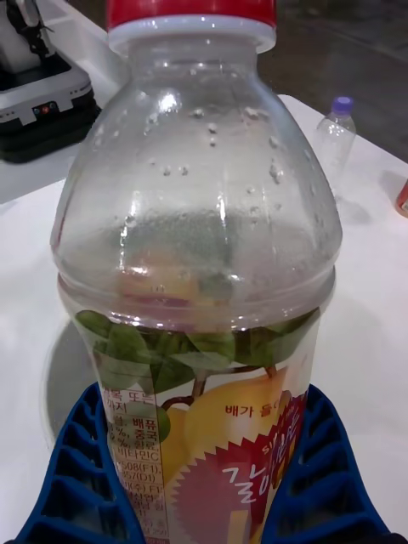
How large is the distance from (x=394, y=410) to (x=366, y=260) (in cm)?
25.7

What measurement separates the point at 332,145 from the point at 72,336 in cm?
50.7

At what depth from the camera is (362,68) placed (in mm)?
2612

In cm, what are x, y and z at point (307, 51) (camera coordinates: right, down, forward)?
(91.1, -190.4, 281.1)

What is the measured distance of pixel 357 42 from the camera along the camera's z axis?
291.5 centimetres

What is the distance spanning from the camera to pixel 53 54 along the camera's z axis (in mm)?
1986

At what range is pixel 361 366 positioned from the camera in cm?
48.3

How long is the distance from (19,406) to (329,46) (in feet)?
11.583

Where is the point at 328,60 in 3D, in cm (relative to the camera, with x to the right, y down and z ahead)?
(105.1, -175.4, 270.4)

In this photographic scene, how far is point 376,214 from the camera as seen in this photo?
656 millimetres

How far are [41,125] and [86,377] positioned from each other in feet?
6.909

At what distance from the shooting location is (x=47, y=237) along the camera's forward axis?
65.1 centimetres

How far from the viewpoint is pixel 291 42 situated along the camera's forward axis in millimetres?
2939

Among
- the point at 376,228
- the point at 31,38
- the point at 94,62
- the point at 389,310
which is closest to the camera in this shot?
the point at 389,310

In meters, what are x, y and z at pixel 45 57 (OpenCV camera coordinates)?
(-0.894, -1.253, 1.901)

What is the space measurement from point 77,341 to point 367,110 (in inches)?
101.71

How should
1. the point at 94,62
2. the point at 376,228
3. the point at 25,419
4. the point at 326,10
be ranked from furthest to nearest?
the point at 326,10 → the point at 94,62 → the point at 376,228 → the point at 25,419

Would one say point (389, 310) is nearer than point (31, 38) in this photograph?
Yes

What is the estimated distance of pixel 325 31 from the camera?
307.2cm

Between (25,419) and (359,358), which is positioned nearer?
(25,419)

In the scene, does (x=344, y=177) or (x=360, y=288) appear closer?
(x=360, y=288)

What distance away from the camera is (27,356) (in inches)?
20.05

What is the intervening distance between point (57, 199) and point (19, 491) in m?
0.534
